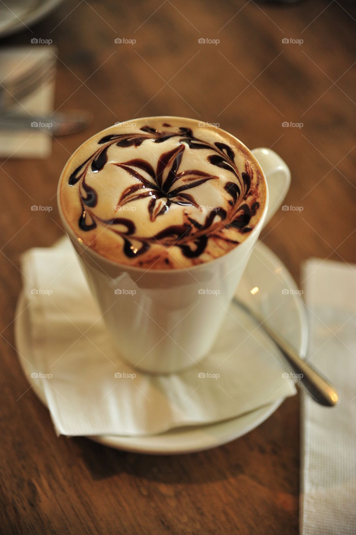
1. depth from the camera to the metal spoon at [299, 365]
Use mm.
322 mm
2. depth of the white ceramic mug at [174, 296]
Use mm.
283 mm
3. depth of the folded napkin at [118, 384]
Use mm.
331 mm
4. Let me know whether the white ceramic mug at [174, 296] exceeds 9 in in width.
No
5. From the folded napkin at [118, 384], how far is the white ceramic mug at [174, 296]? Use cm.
7.3 cm
